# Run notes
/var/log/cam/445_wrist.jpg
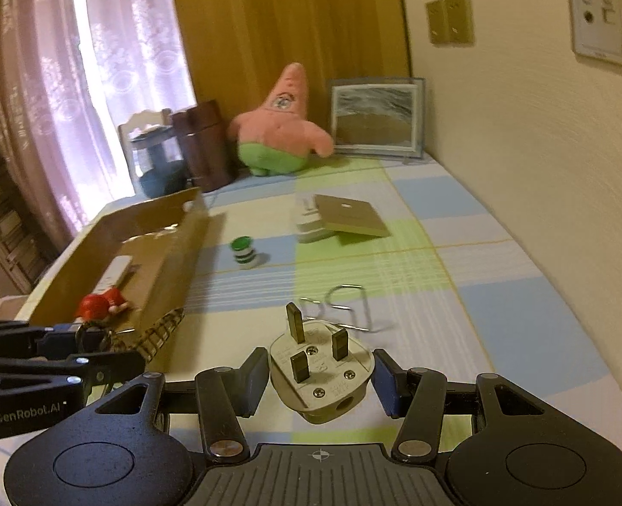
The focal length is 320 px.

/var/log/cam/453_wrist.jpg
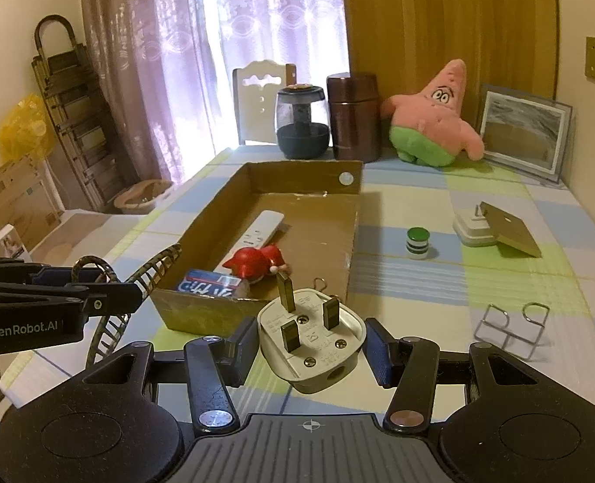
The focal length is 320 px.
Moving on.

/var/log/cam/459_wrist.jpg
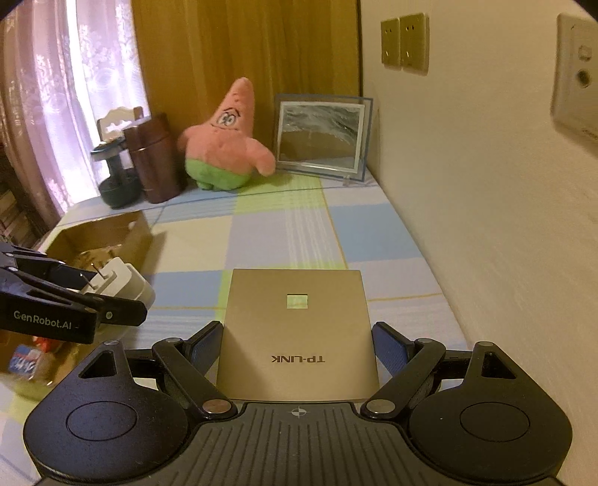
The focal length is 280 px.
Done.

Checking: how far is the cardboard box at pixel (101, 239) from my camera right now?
Roughly 45.4 cm.
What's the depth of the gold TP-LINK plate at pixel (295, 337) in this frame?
Roughly 13.6 cm.
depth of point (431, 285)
Roughly 34.0 cm.
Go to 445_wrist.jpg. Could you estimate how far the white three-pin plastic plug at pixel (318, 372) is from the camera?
Roughly 12.6 cm.
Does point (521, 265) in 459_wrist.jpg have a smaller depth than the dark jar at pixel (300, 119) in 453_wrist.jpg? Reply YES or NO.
YES.
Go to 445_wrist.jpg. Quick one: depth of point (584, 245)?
Roughly 23.0 cm.
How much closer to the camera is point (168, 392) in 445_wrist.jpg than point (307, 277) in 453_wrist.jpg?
32.6 cm.
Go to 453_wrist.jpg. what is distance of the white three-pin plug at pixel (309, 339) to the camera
Roughly 13.0 cm.
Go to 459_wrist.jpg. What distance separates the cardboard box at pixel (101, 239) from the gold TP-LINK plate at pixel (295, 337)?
Roughly 50.7 cm.
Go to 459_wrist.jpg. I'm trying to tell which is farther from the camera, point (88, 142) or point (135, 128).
Point (88, 142).
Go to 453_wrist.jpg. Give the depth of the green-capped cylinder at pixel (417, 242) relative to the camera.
Roughly 39.6 cm.
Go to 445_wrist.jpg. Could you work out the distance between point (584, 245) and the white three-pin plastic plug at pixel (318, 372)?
Roughly 29.0 cm.
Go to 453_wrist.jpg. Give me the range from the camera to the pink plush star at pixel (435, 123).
Roughly 56.6 cm.
